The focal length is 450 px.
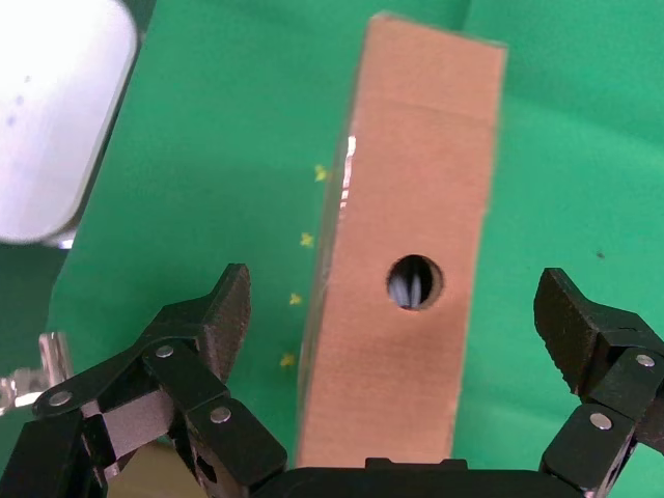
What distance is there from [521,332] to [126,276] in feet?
1.108

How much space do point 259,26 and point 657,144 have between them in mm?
375

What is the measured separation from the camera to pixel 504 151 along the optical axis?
0.396m

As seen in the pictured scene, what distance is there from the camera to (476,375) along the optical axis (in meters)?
0.383

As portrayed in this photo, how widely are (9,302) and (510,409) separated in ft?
1.581

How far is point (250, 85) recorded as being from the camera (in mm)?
394

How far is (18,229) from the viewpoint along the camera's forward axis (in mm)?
449

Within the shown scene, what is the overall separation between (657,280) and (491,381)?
0.176 metres

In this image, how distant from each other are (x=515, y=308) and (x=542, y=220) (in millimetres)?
82

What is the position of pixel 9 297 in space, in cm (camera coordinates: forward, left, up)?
(46.1, 31.2, -4.7)

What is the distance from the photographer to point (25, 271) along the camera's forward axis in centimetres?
46.2

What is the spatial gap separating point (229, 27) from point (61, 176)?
0.702 feet

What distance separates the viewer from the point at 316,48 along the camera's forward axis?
1.301ft

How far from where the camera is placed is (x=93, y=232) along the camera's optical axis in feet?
1.274

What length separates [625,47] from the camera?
15.90 inches

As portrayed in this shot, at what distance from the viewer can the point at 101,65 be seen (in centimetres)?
45.2

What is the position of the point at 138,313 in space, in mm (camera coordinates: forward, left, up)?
(380, 157, -53)

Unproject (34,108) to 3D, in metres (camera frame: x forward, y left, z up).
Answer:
(0.454, 0.283, 0.134)
